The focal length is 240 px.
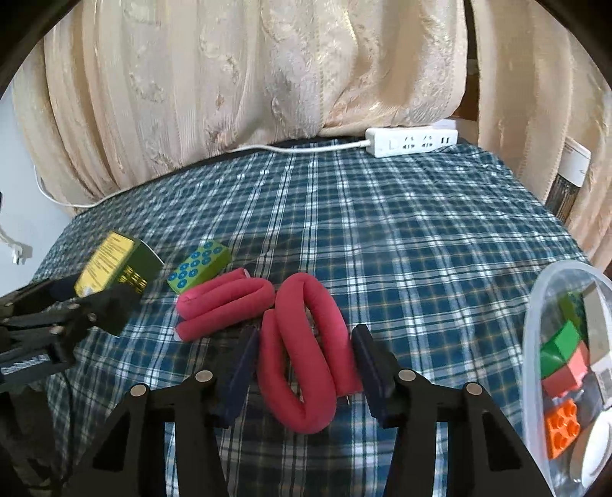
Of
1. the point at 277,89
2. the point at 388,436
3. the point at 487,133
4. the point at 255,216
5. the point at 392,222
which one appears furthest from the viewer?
the point at 487,133

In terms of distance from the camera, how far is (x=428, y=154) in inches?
13.02

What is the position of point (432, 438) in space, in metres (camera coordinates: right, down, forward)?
(0.034, 0.047, 0.046)

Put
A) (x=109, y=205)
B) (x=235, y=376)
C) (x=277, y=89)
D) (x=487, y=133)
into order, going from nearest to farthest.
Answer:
1. (x=235, y=376)
2. (x=277, y=89)
3. (x=487, y=133)
4. (x=109, y=205)

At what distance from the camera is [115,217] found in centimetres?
36.5

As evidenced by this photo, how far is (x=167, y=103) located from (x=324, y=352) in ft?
1.748

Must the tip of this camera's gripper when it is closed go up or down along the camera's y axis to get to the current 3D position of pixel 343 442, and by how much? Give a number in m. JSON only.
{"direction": "down", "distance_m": 0.058}

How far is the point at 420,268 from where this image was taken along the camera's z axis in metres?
0.174

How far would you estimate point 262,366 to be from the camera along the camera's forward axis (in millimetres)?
114

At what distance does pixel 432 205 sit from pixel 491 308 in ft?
0.447

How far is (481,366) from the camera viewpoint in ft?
0.370

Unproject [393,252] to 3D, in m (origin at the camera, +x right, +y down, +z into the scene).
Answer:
(0.072, -0.014, 0.190)

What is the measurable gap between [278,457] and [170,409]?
7.5cm

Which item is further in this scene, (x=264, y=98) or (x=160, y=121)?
(x=160, y=121)

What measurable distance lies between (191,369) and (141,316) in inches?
3.47

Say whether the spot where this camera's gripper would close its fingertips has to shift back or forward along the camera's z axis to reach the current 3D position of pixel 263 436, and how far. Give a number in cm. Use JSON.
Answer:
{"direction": "back", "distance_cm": 2.0}

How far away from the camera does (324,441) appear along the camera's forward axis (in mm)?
104

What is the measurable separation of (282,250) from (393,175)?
0.187 metres

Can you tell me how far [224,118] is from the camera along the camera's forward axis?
37.4 cm

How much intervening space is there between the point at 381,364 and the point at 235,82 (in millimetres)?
477

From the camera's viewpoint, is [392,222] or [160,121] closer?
[392,222]

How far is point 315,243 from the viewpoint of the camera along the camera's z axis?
0.693 feet

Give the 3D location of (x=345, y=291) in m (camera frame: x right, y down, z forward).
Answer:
(0.028, 0.016, 0.172)

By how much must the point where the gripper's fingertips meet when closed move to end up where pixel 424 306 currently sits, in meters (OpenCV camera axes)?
(0.082, -0.010, 0.023)

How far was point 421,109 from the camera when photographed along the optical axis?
10.37 inches

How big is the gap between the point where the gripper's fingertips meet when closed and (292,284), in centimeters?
3.0

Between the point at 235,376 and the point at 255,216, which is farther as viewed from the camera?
the point at 255,216
